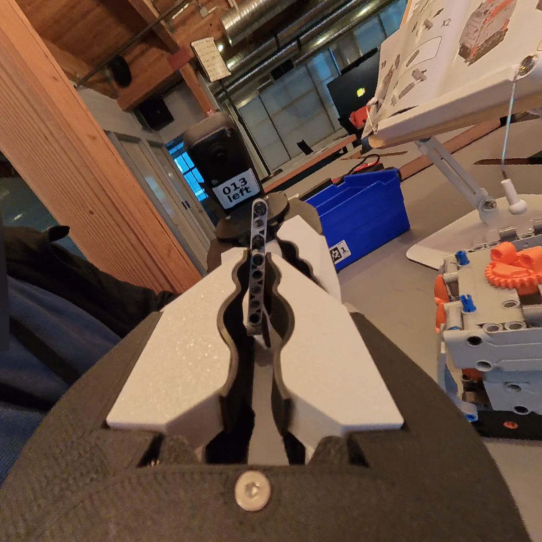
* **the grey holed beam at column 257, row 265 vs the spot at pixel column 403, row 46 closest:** the grey holed beam at column 257, row 265
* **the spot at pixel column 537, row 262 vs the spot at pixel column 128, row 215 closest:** the spot at pixel column 537, row 262
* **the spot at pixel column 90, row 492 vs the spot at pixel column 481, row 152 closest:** the spot at pixel column 90, row 492
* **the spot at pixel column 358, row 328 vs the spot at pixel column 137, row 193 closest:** the spot at pixel column 358, row 328
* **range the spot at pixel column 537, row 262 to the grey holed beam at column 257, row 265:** 13.3 cm
